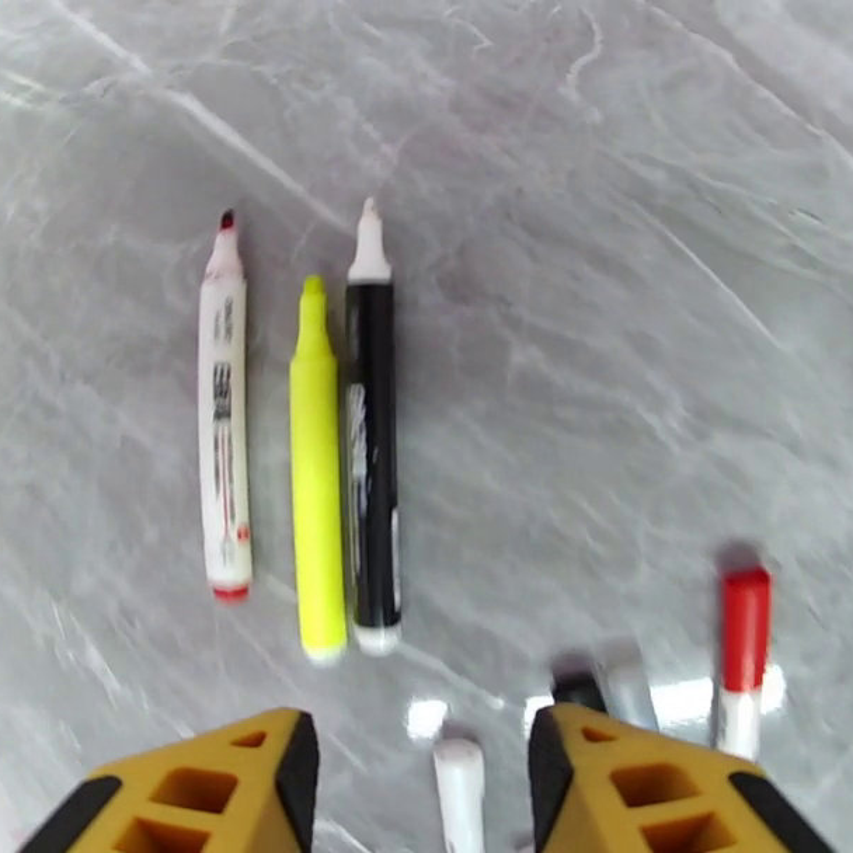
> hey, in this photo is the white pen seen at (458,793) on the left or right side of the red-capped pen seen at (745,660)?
Left.
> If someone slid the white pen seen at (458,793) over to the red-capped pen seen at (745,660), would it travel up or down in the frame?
Up.
